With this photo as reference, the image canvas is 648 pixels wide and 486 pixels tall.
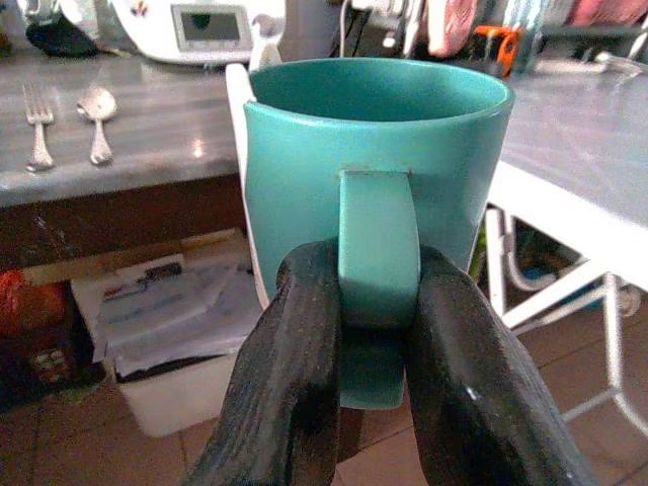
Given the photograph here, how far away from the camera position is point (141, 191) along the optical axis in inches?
13.98

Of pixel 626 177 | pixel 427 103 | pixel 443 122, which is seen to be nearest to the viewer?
pixel 443 122

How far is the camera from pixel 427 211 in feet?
0.321

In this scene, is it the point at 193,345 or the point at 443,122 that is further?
the point at 193,345

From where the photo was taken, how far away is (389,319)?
0.074 m

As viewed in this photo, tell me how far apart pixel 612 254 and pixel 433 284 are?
0.930 ft

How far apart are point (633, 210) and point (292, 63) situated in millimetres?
281

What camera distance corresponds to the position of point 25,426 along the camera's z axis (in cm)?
87.6

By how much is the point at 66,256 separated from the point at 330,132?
1.207 ft

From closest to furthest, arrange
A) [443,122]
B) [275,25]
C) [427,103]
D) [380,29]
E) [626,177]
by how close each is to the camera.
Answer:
[443,122]
[427,103]
[626,177]
[275,25]
[380,29]

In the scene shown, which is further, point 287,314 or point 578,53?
point 578,53

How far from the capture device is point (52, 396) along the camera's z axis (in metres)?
0.937

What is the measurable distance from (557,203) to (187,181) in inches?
12.23

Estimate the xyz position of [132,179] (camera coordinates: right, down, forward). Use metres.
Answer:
(-0.162, -0.048, 0.346)

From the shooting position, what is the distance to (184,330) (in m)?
0.799

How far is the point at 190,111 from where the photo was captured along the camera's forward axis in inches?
18.37

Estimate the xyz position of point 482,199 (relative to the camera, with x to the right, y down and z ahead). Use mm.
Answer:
(44, -10, 114)

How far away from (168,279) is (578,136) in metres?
0.783

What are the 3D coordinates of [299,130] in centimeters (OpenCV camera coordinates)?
(-0.5, -2.3, 8.9)

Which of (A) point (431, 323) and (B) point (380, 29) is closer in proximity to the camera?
(A) point (431, 323)

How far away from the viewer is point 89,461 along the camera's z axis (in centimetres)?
82.4

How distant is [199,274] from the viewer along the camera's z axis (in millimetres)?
904

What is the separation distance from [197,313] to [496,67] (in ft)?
2.324
